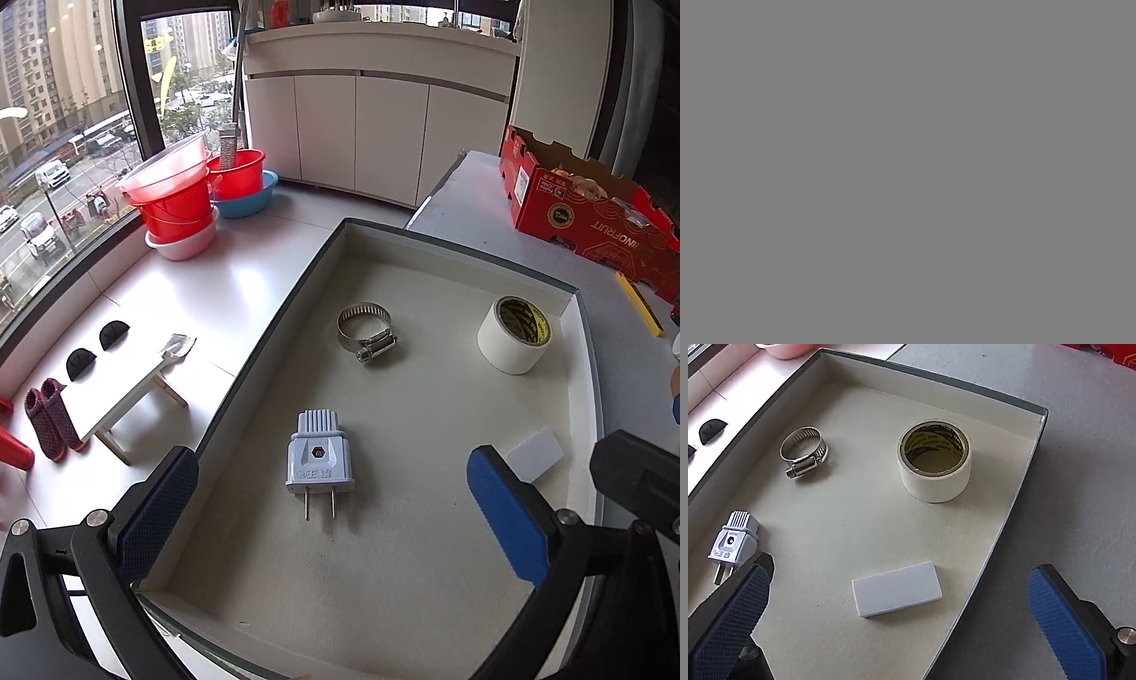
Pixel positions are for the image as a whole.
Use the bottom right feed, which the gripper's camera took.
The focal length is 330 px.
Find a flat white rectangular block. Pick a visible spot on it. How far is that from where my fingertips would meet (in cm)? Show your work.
Where the fingertips would meet: pixel (900, 563), depth ≈ 12.9 cm
Flat white rectangular block: pixel (897, 589), depth ≈ 17.8 cm
Forward = object depth − fingertip depth = 17.8 − 12.9 = 4.9 cm
Right of the fingertips ≈ -0.1 cm
Down from the fingertips ≈ 2.9 cm
Distance = √(forward² + right² + down²) = √(4.9² + (-0.1)² + 2.9²) = 5.7 cm
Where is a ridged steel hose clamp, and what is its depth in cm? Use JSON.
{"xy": [803, 450], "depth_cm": 25.2}
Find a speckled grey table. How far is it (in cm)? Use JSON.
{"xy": [1097, 450], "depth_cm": 22.0}
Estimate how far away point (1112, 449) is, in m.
0.219
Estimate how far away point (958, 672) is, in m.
0.160
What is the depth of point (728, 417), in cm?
114.8
